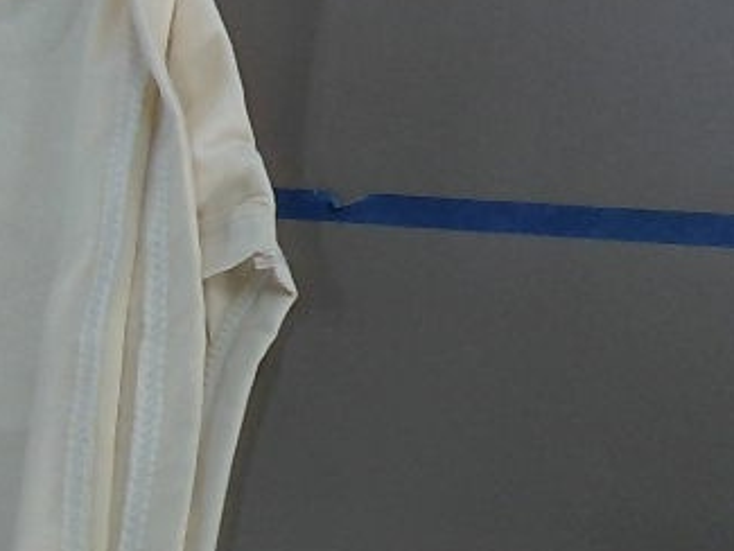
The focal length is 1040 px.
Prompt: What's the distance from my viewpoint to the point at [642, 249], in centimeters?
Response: 28.8 centimeters

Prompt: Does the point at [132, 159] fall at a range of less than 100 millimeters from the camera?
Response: no

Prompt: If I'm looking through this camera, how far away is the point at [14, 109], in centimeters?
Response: 35.2 centimeters

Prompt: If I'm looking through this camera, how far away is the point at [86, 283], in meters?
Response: 0.325 meters

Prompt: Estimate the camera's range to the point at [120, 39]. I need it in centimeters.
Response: 34.5 centimeters

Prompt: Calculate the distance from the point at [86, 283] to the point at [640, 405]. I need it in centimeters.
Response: 16.7 centimeters

